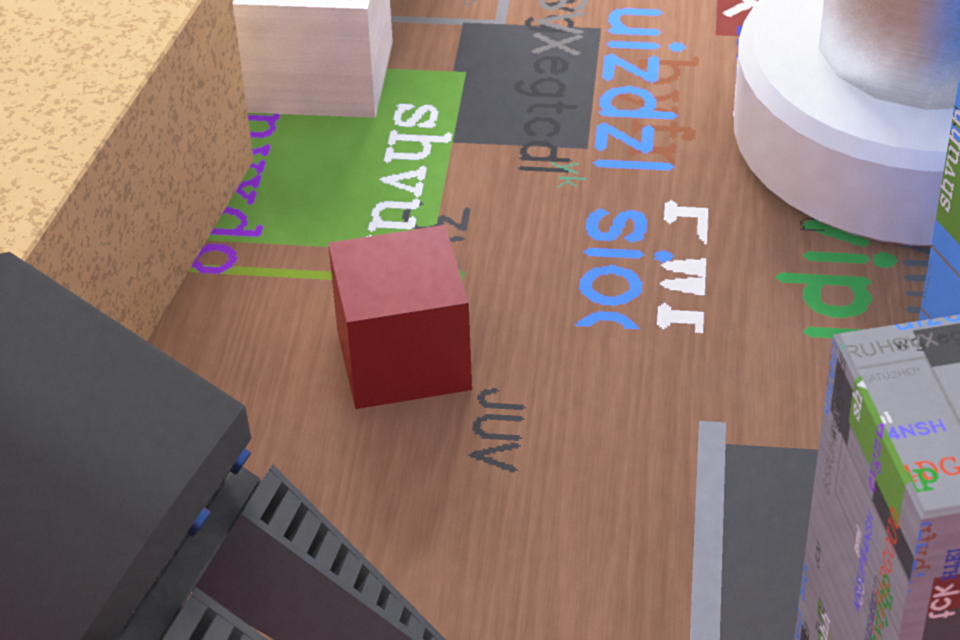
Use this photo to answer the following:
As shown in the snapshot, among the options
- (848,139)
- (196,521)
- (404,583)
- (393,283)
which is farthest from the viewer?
(848,139)

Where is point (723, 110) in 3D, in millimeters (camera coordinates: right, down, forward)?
(76, -66, 635)

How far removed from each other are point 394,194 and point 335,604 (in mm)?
259

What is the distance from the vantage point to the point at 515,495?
0.519m

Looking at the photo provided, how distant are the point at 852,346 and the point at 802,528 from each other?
8.29 inches

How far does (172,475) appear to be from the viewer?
1.051ft

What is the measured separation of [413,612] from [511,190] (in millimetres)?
251

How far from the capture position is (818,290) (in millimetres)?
573

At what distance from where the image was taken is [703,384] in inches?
21.52

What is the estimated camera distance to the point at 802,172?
1.914 feet

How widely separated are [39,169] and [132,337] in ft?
0.505

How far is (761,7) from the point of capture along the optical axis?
2.018 ft

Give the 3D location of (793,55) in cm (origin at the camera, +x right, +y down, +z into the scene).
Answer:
(9.2, -7.8, 59.6)

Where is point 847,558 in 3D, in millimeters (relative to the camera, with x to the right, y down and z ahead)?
(58, 38, 318)

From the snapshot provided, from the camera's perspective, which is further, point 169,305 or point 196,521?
point 169,305

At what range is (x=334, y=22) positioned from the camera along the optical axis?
2.014ft

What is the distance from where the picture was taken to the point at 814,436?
1.743 ft

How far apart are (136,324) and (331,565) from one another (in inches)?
7.87

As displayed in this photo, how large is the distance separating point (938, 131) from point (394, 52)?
18.6cm

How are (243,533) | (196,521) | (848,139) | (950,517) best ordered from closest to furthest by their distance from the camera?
(950,517), (196,521), (243,533), (848,139)

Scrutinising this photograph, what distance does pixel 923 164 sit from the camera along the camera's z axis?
562mm

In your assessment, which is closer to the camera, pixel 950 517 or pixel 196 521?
pixel 950 517
